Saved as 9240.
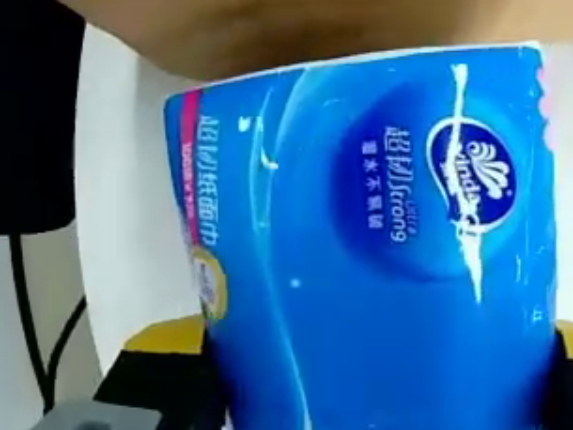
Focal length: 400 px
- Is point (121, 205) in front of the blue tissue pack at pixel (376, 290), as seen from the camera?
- No.
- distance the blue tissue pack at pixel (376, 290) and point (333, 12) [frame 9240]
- 7.5cm.
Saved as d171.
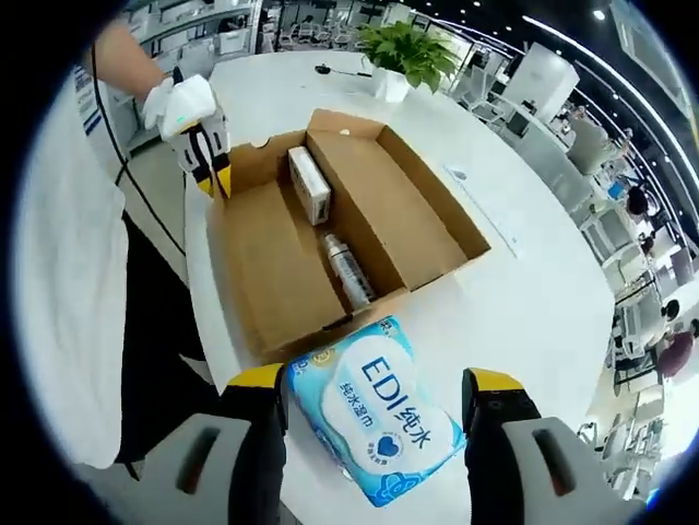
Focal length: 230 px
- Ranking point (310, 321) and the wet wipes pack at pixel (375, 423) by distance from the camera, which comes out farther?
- Point (310, 321).
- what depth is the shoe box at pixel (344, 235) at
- 30.3cm.
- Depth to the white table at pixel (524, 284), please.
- 39.8cm.
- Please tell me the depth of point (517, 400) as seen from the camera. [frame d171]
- 6.5cm.
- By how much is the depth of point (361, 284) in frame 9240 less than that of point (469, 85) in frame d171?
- 174.2cm.
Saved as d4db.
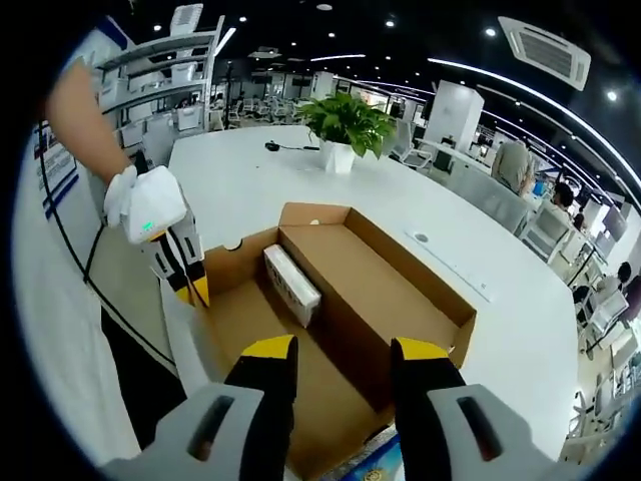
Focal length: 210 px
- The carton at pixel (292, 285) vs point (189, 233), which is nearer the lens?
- Point (189, 233).
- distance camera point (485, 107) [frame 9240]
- 6.9cm.
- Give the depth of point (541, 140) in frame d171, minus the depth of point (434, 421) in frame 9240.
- 181.9cm.
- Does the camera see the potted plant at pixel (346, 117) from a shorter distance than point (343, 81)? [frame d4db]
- Yes.
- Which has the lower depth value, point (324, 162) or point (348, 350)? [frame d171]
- Point (348, 350).
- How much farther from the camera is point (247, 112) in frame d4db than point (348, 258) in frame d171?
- 439.6cm.
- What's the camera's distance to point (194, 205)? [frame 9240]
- 9.3cm.
